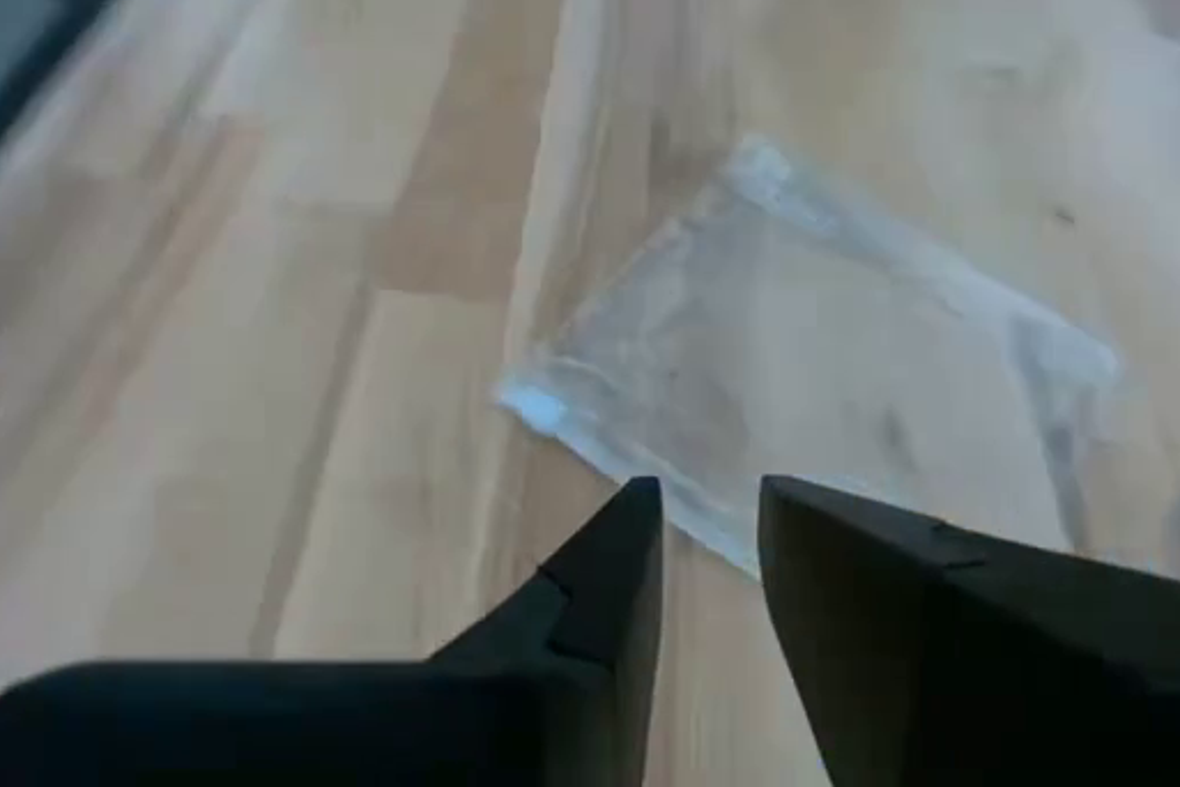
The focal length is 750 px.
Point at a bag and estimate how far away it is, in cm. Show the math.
Location: (820, 385)
Endpoints: (619, 276), (1072, 545)
Span in the image = sqrt((1072 - 619)^2 + (545 - 276)^2) = 527 px
Physical span: about 16.7 cm
Depth = focal length * physical span / span in the image = 750 * 16.7 / 527 = 23.8 cm
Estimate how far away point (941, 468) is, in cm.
23.4
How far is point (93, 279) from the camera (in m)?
0.237
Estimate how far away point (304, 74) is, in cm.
30.3
